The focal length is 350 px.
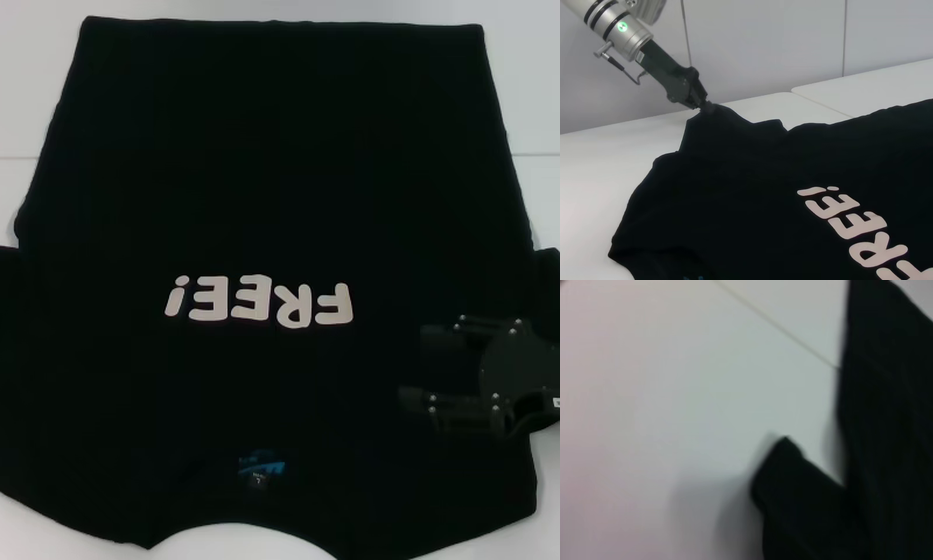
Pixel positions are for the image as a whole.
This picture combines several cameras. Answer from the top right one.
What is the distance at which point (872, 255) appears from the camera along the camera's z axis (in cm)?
31.8

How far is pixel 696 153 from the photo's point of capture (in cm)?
51.9

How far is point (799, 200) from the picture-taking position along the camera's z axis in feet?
1.332

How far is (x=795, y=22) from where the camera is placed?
855 millimetres

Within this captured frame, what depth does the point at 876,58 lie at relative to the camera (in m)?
0.975

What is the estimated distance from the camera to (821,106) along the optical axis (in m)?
0.729

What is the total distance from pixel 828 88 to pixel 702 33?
1.050ft

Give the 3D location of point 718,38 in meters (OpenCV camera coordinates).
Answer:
(-0.073, -0.234, 0.808)

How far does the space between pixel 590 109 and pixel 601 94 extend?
0.130ft

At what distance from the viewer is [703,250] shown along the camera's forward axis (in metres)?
0.338

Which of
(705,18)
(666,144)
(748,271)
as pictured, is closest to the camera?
(748,271)

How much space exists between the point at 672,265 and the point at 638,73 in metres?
0.547

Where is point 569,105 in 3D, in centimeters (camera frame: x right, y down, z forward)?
(-37.9, -7.4, 74.9)

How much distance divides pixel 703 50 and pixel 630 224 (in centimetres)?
51.7

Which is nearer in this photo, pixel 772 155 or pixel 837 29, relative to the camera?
pixel 772 155

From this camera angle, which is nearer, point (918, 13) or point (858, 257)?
point (858, 257)

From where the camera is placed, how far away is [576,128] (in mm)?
766
